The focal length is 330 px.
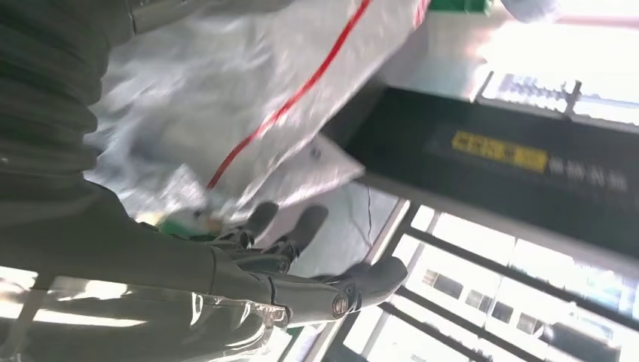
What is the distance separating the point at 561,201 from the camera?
0.953ft

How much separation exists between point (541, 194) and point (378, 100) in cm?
22.7

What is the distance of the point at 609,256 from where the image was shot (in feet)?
0.850

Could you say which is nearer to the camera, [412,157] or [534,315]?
[412,157]

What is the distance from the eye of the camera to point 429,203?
0.353 m

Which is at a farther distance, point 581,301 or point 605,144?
point 581,301

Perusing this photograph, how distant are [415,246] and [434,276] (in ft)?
1.025

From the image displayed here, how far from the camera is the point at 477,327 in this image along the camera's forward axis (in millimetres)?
2492

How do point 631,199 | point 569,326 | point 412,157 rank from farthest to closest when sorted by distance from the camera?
1. point 569,326
2. point 412,157
3. point 631,199

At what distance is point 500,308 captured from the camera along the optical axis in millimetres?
2511

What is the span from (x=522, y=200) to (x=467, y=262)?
2.795m

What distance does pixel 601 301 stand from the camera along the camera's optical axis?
2.315 meters

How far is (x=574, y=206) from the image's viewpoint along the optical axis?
0.285 m

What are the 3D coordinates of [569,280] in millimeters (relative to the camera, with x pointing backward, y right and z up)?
(-2450, 1915, -730)

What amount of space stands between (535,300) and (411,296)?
0.922 meters

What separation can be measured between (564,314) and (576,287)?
0.227 metres

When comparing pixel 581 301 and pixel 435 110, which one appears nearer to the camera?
pixel 435 110

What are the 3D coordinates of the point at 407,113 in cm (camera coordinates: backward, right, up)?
(-41.5, 11.4, 9.2)

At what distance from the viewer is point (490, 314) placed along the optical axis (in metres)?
2.515

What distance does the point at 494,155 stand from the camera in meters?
0.340

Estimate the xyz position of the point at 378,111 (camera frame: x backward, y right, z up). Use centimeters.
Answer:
(-43.3, 8.1, 9.9)

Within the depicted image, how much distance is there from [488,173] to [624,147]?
11.9cm

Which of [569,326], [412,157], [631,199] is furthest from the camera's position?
[569,326]
